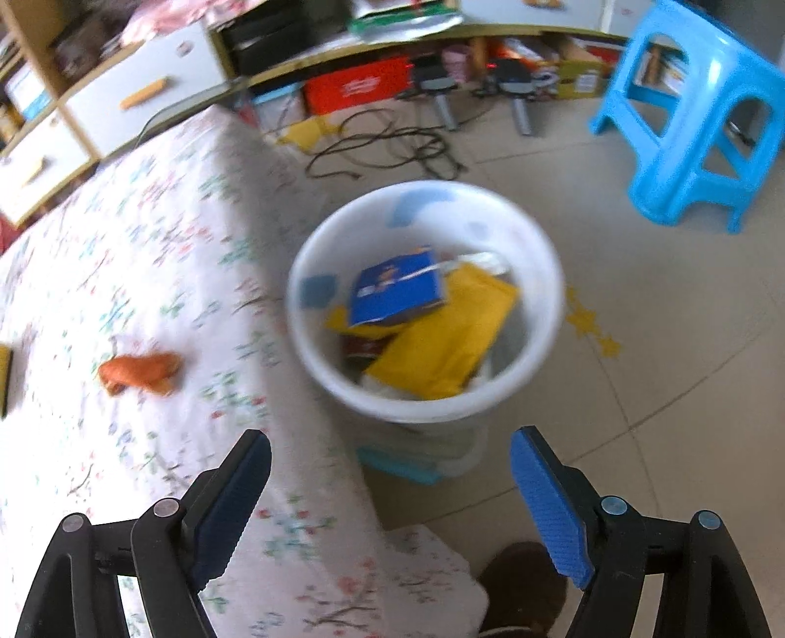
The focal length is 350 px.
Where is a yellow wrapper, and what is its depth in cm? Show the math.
Location: (431, 359)
Edges: (424, 315), (479, 362)
Span in the image = sqrt((479 - 424)^2 + (362 - 315)^2) = 72 px
Real span: about 5.4 cm
Depth = focal length * real span / span in the image = 350 * 5.4 / 72 = 26.3 cm
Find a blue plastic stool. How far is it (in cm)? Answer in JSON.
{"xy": [658, 191], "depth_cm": 50.3}
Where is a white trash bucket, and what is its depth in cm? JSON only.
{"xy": [456, 218], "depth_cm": 27.1}
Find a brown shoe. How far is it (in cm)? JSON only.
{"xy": [527, 592], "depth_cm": 29.3}
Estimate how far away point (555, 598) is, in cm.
28.4
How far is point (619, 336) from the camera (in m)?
0.477
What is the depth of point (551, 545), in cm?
6.9
